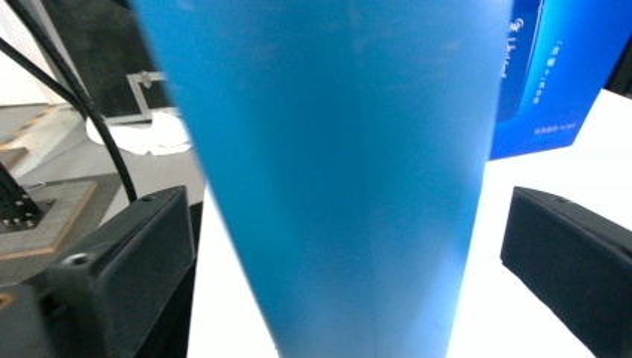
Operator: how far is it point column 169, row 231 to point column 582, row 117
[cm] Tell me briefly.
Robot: That's roughly 39.0 centimeters.
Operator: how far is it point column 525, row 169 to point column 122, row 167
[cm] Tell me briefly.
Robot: That's roughly 49.1 centimeters.
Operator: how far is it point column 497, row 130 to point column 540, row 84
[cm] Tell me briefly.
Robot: That's roughly 5.1 centimeters.
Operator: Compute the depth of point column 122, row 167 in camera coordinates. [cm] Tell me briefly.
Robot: Around 44.7 centimeters.
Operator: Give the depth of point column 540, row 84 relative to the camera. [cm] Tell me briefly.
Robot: 28.5 centimeters, roughly.
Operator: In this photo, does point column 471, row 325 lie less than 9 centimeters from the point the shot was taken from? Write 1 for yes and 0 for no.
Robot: 0
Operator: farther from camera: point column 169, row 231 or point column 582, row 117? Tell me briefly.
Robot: Point column 582, row 117 is further.
